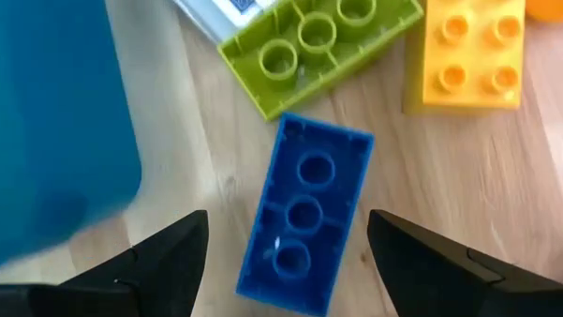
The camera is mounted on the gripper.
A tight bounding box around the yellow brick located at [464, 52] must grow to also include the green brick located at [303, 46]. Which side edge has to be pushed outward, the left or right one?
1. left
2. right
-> 1.
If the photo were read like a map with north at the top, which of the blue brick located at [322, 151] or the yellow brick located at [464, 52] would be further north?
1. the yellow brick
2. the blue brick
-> 1.
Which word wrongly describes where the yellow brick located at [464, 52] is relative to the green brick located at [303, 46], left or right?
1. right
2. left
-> 2.
